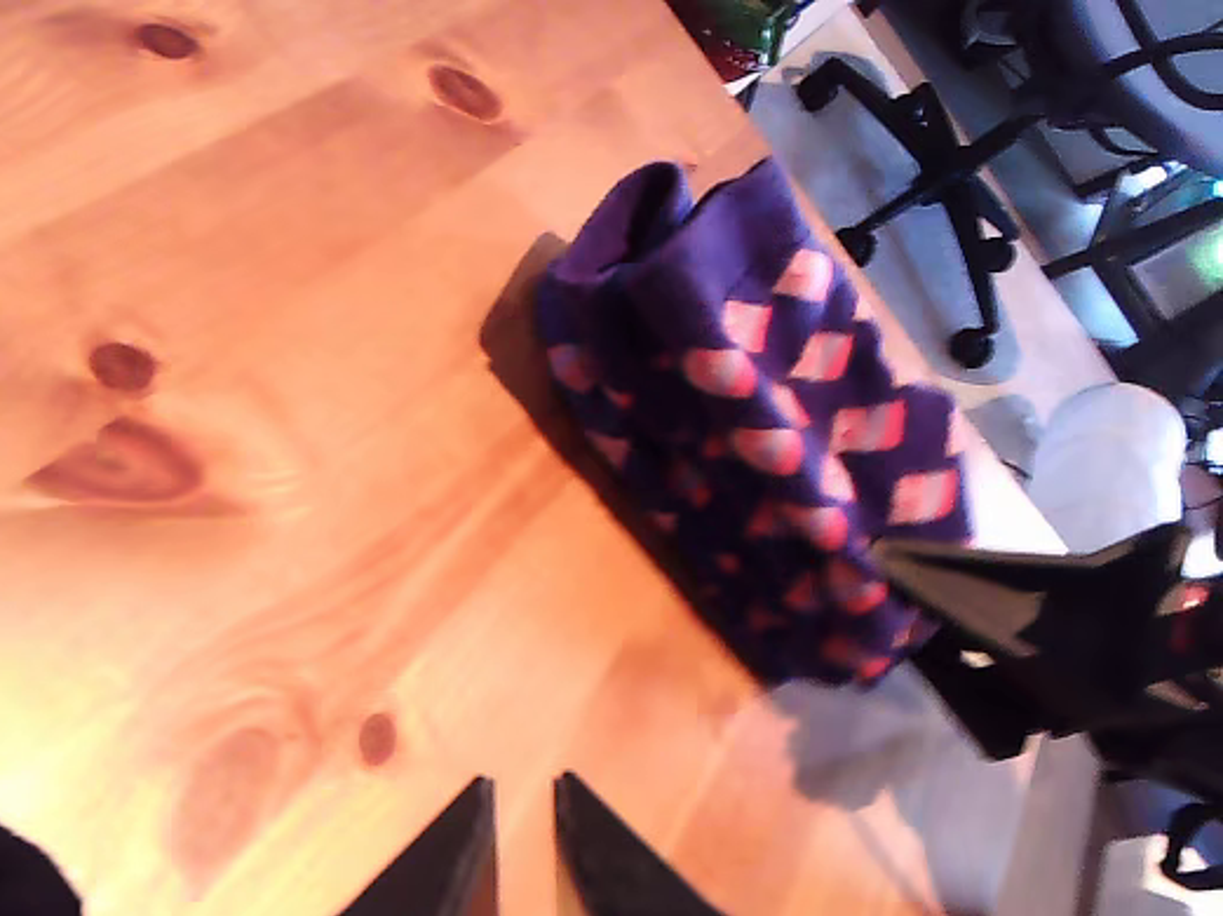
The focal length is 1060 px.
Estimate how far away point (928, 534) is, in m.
0.33
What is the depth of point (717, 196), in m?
0.30
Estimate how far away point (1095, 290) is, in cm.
300.5
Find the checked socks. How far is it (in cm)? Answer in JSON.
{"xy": [754, 423], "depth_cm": 29.8}
